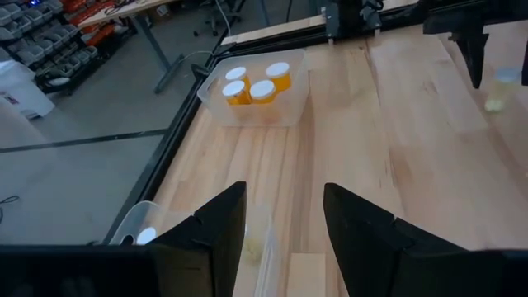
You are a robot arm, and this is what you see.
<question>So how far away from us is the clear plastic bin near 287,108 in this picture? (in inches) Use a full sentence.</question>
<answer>From where the picture was taken, the clear plastic bin near 287,108 is about 18.2 in away.</answer>
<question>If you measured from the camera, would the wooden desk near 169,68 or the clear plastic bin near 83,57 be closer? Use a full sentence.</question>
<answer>Depth-wise, of the wooden desk near 169,68 and the clear plastic bin near 83,57, the nearer is the wooden desk.</answer>
